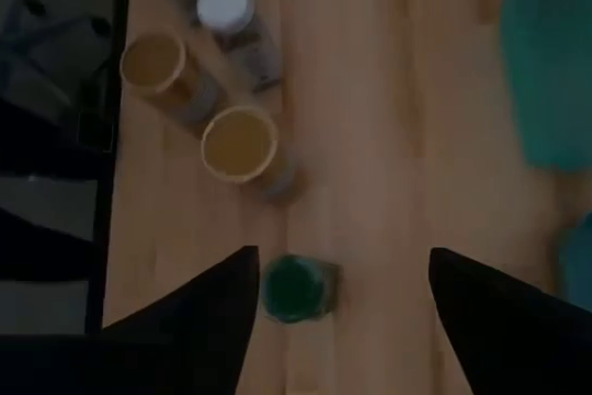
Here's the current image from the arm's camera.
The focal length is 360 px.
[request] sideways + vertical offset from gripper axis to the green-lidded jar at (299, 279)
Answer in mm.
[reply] Move the gripper 22 mm to the left and 74 mm down.
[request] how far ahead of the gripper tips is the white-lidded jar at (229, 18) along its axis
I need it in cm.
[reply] 21.5 cm from the fingertips.
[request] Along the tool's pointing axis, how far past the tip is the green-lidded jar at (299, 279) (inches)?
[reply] Approx. 4.0 in.
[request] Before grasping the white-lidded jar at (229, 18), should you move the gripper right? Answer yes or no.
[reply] No
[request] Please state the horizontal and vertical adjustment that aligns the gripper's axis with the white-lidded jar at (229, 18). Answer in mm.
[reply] Aligning the claw with the white-lidded jar at (229, 18) in the gripper's frame takes 79 mm to the left and 90 mm up.
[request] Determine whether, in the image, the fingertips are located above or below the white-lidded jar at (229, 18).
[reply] In the image, the fingertips are below the white-lidded jar at (229, 18).
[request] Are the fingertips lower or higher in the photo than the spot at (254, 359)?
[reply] In the photo, the fingertips appear higher than the spot at (254, 359).
